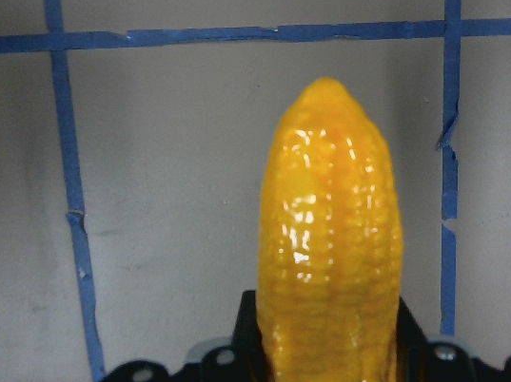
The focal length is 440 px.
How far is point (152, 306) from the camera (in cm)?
28.7
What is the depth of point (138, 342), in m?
0.290
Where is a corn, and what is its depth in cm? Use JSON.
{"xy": [330, 230], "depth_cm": 12.4}
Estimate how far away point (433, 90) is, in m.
0.269
